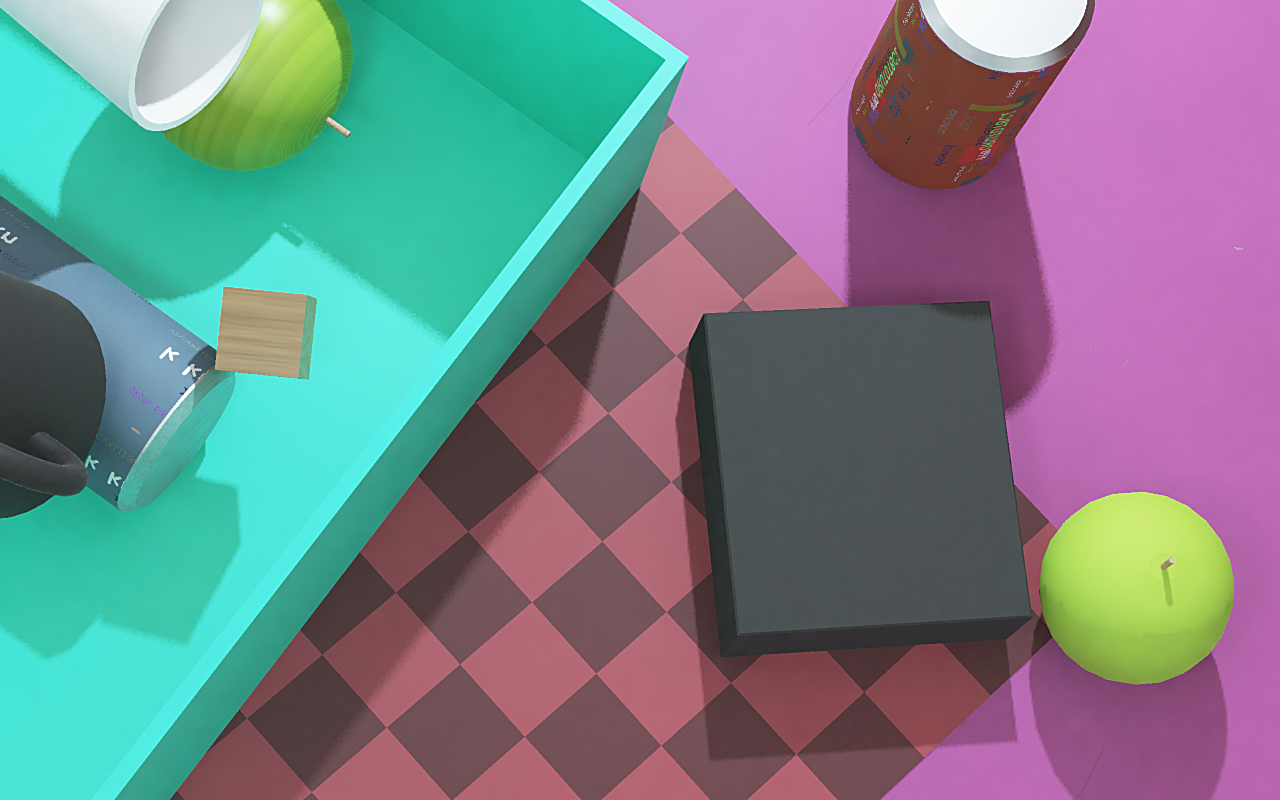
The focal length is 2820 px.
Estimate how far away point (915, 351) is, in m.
1.052
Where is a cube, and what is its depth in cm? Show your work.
Location: (266, 333)
Edge pixels: (219, 328), (312, 337)
Size in pixels = √((312 − 219)² + (337 − 328)²) = 93 px
Physical size ≈ 3.2 cm
Depth = focal length × physical size / size in pixels = 2820 × 3.2 / 93 = 97.0 cm
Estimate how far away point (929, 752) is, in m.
1.046
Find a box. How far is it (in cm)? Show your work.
Location: (857, 478)
Edge pixels: (842, 307), (877, 646)
Size in pixels = √((877 − 842)² + (646 − 307)²) = 341 px
Physical size ≈ 12.7 cm
Depth = focal length × physical size / size in pixels = 2820 × 12.7 / 341 = 105.0 cm
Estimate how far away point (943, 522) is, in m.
1.034
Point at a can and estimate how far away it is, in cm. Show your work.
Location: (959, 83)
Edge pixels: (888, 17), (1030, 114)
Size in pixels = √((1030 − 888)² + (114 − 17)²) = 172 px
Physical size ≈ 6.4 cm
Depth = focal length × physical size / size in pixels = 2820 × 6.4 / 172 = 104.9 cm
